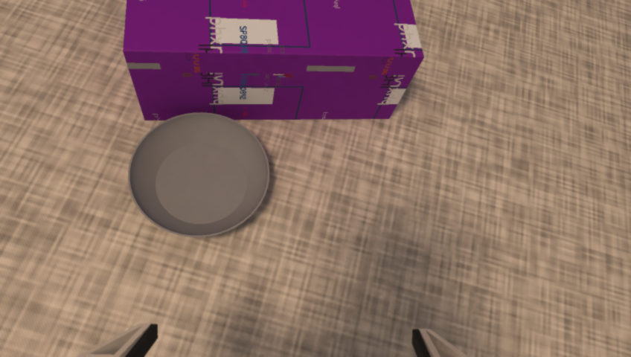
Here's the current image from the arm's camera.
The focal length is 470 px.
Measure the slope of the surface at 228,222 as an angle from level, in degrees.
45
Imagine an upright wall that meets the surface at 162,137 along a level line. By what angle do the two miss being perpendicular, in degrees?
51
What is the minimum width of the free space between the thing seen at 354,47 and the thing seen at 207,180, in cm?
0.5
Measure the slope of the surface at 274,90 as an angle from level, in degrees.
90
